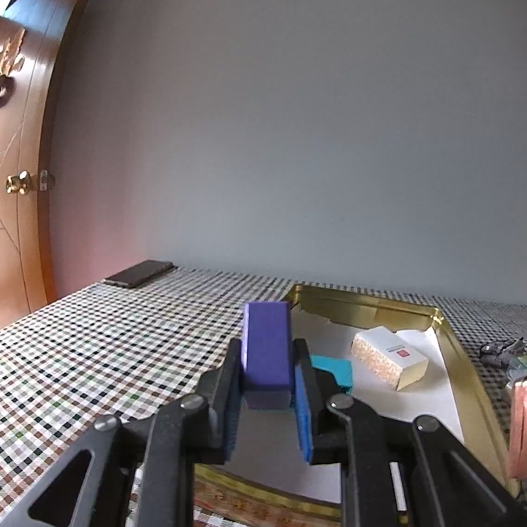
Sorting the image centre and the black phone by x descending, which comes first, the centre or the object?
(a) the centre
(b) the object
Answer:
(a) the centre
Trimming a strip off just one side edge, which side, left or right, would you crop to cut out the black phone but keep the purple block at (268, 343)?
(a) right
(b) left
Answer:
(b) left
A robot reported the black phone as the less distant object compared with the purple block at (268, 343). Was that report accurate?
(a) yes
(b) no
Answer:
(b) no
